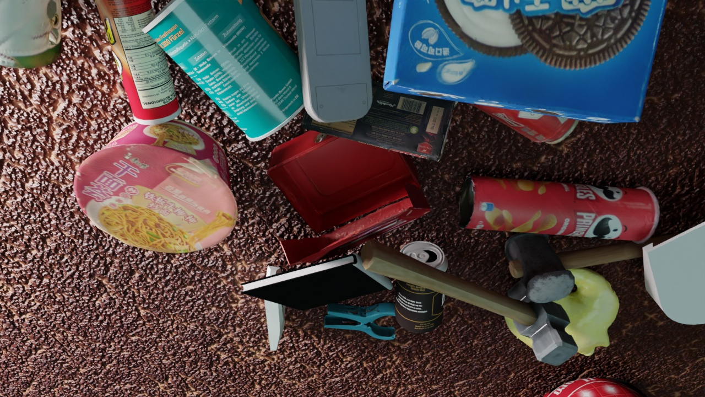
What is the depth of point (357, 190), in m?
0.531
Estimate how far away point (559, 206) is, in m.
0.607
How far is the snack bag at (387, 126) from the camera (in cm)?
53.7
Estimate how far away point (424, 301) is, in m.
0.692
